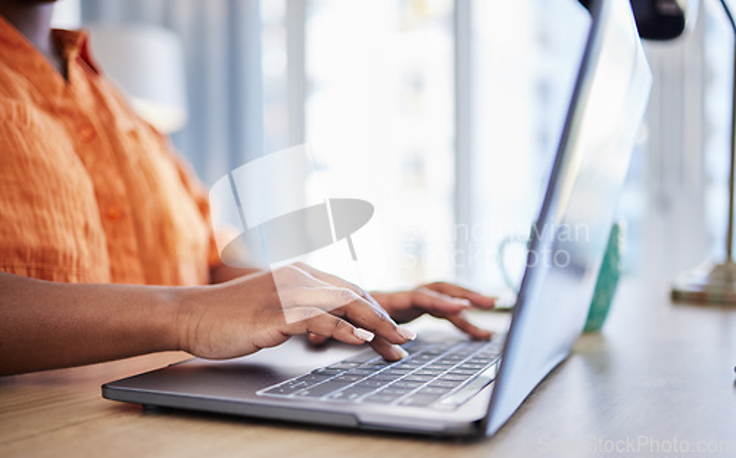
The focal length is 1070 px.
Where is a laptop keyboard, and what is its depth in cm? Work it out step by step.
Pixel: (402, 376)
Endpoints: (258, 393), (496, 364)
Size in the image = sqrt((496 - 258)^2 + (393 - 364)^2) = 240 px
Physical size ≈ 18.0 cm
Depth = focal length * physical size / size in the image = 1070 * 18.0 / 240 = 80.2 cm
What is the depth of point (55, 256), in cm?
101.9
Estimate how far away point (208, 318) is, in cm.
84.7
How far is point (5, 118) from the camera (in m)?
1.01
